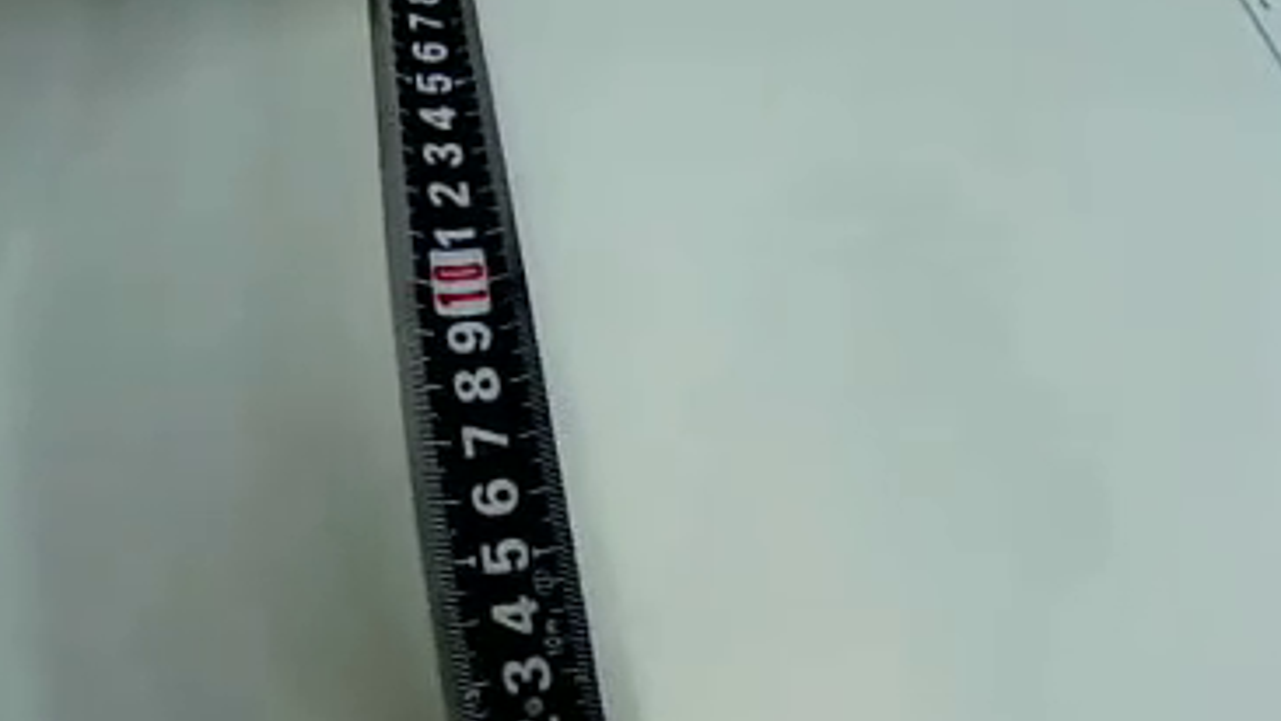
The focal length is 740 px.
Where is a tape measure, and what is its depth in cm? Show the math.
Pixel: (481, 432)
Endpoints: (405, 383), (536, 359)
Span in pixels = √((536 - 405)² + (383 - 359)²) = 133 px
Actual span ≈ 2.2 cm
Depth = focal length · actual span / span in pixels = 740 · 2.2 / 133 = 12.2 cm
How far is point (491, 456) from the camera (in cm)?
11.8
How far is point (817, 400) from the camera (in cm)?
14.0
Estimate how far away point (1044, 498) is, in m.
0.135
